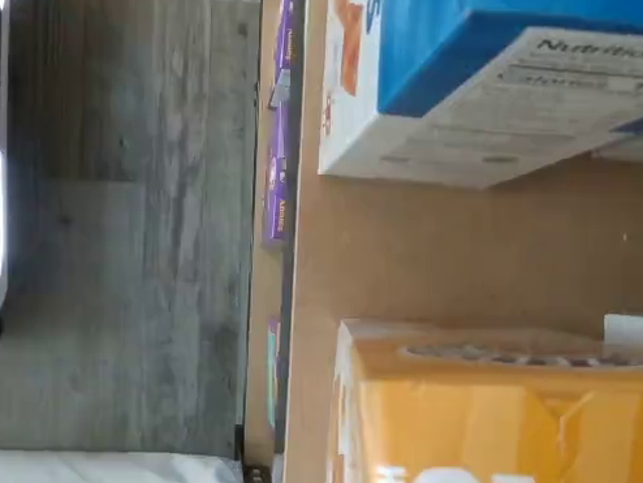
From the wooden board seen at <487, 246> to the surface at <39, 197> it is 80.5 cm.
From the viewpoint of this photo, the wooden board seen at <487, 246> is 33.6 cm away.
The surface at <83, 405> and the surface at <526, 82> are 94.8 cm apart.
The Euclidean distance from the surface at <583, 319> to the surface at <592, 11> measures 24.4 cm.
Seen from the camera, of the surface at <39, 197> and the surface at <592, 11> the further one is the surface at <39, 197>.
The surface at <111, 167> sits 102.9 cm from the camera.
